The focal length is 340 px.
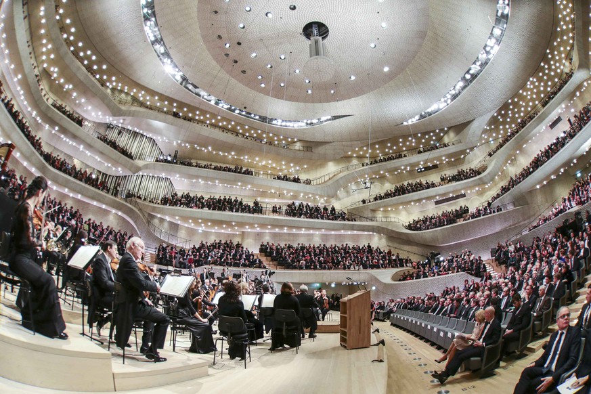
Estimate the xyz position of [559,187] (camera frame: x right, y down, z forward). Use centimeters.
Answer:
(1363, -51, 1747)

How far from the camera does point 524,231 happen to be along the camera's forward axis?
1828 centimetres

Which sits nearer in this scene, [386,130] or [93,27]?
[93,27]

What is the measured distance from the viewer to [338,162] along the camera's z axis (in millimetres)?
29609

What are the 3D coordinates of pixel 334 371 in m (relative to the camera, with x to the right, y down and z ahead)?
(0.47, 2.10, 4.07)

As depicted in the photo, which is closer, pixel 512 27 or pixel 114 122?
pixel 512 27

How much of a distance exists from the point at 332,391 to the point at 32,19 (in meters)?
16.1

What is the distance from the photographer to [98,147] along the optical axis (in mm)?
17750

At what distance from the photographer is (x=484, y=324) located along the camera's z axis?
4582mm

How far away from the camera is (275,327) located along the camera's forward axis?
18.0 feet

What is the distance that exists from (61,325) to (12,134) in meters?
12.0

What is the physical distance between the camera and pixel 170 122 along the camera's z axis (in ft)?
72.5

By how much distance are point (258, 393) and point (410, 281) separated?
17227 mm

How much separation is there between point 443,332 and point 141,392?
5.02 metres

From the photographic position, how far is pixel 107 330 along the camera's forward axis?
4.65 m

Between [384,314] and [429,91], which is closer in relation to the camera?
[384,314]

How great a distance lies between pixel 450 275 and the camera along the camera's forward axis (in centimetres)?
1692

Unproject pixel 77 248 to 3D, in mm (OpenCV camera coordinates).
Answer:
(-3149, 738, 4887)

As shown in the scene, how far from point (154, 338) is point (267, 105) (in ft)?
71.4

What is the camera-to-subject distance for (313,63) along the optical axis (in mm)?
15719

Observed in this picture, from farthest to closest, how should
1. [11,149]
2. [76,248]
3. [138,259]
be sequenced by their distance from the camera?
[11,149], [76,248], [138,259]

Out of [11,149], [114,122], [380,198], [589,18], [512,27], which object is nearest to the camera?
[11,149]

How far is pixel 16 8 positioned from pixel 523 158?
2486 cm
